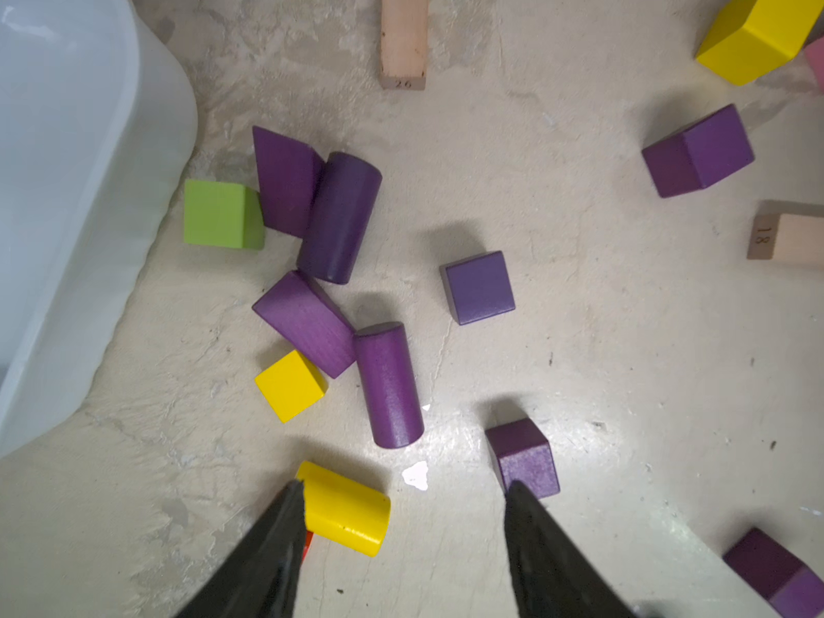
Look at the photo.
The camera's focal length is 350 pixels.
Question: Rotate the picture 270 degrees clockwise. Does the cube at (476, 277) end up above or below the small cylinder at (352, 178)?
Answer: above

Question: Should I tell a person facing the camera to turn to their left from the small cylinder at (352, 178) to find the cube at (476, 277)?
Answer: yes

